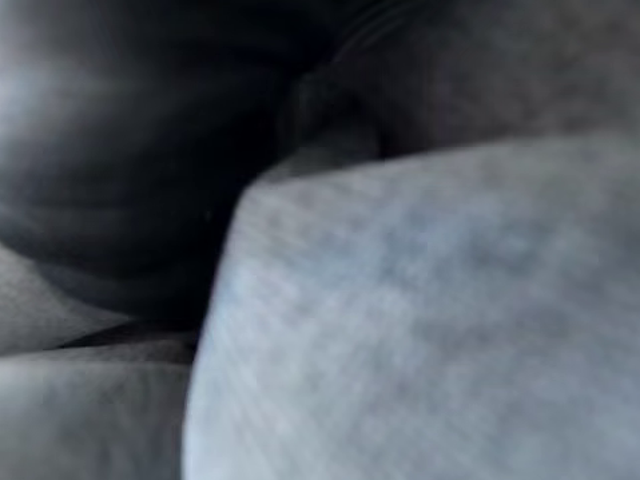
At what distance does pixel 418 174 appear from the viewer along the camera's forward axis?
2.54 inches

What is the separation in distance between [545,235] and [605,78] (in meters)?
0.02

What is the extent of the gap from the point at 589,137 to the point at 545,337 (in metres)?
0.03

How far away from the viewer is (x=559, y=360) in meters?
0.05

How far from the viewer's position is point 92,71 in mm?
83

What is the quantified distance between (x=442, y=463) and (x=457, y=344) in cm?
2.6

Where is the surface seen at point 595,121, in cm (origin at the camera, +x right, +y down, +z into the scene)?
(3.5, -1.5, 5.4)

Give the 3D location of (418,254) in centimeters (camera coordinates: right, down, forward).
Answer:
(1.0, 0.2, 4.5)

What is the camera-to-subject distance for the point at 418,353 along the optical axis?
0.210 ft

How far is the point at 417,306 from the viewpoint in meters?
0.06

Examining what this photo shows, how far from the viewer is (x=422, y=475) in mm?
67

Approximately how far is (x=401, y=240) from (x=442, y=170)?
0.49 inches

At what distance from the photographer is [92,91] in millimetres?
86

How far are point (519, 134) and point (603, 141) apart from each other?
17 millimetres

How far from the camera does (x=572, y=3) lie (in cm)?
6.4

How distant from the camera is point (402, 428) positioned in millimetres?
73

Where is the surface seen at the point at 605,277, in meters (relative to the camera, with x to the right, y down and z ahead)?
(0.031, 0.004, 0.046)
